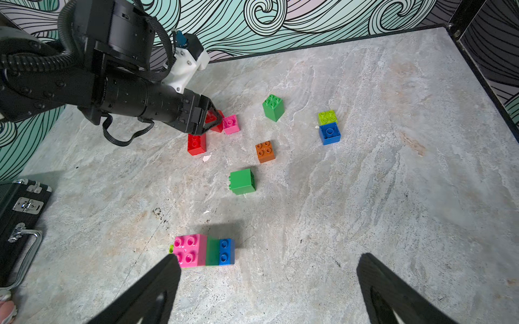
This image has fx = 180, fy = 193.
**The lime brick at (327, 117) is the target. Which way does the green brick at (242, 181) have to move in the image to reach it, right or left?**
right

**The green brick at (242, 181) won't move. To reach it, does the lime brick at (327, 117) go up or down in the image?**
down

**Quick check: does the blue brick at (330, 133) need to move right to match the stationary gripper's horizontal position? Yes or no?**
no

